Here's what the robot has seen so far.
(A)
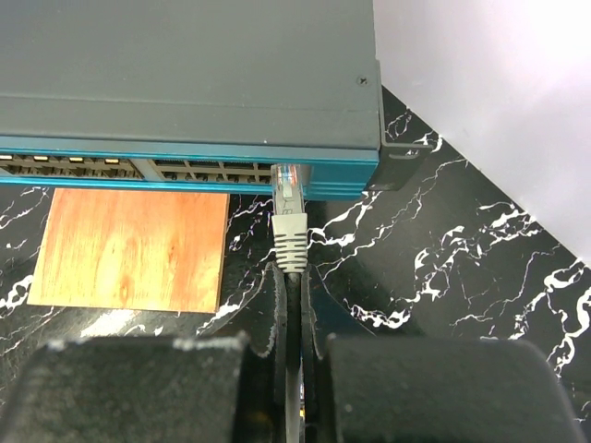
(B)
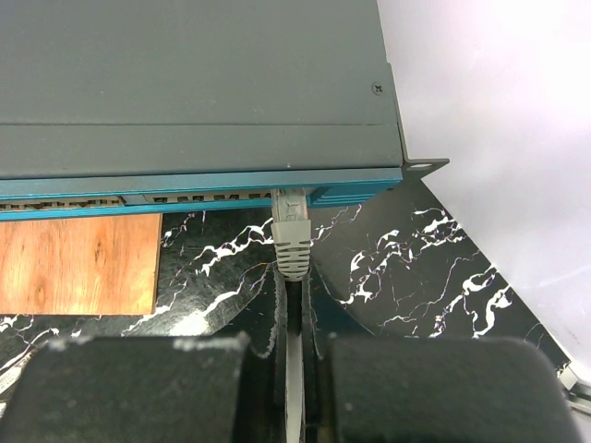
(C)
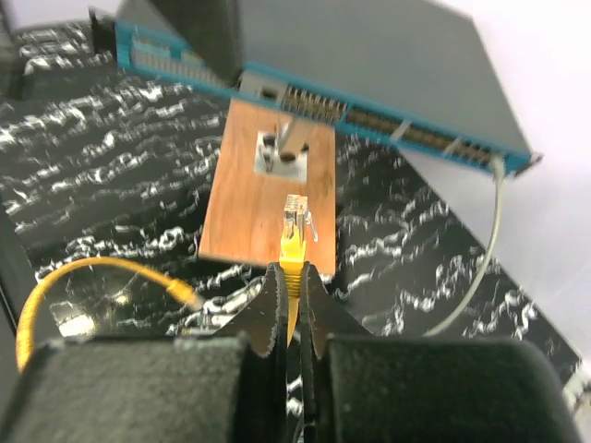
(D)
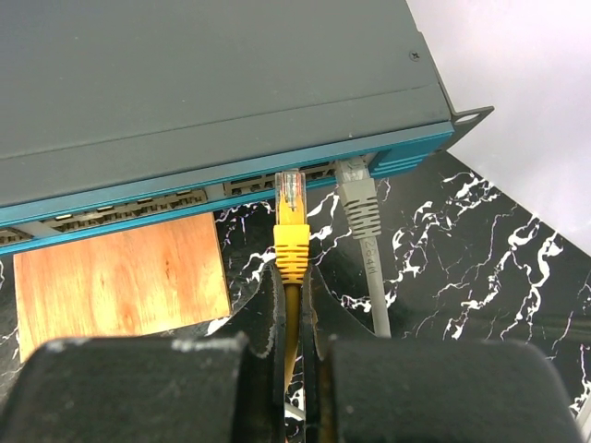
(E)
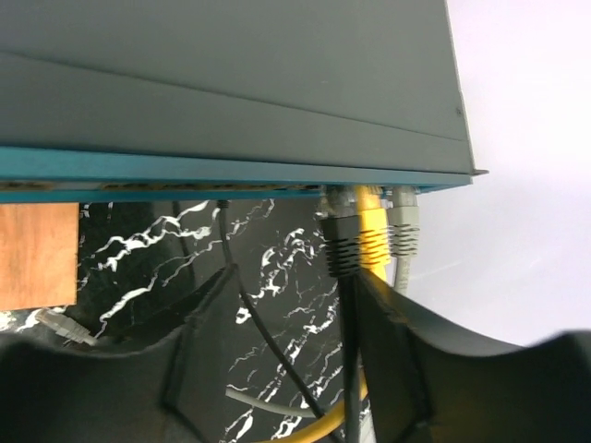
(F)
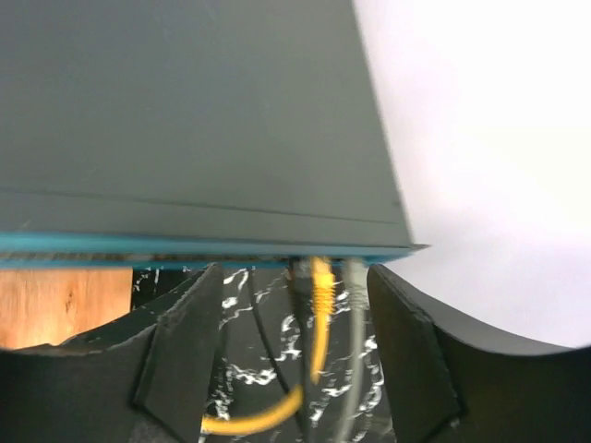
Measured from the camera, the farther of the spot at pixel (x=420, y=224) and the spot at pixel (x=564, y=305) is the spot at pixel (x=420, y=224).
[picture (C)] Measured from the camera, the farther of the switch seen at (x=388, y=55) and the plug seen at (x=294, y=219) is the switch.
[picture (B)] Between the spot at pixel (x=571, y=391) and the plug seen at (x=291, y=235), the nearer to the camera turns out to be the plug seen at (x=291, y=235).
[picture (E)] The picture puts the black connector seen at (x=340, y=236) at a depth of 133 mm.
